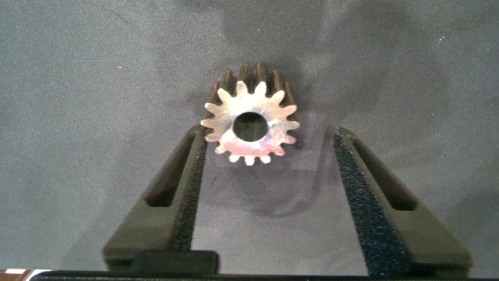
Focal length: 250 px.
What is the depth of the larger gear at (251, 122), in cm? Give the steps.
Real span ≈ 4.0 cm
Edge pixels: (201, 122), (299, 122)
Apparent span = 299 - 201 = 98 px
Depth = focal length · real span / apparent span = 250 · 4.0 / 98 = 10.2 cm
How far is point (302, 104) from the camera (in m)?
0.13
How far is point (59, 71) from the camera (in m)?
0.12
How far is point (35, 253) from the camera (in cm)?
20.9
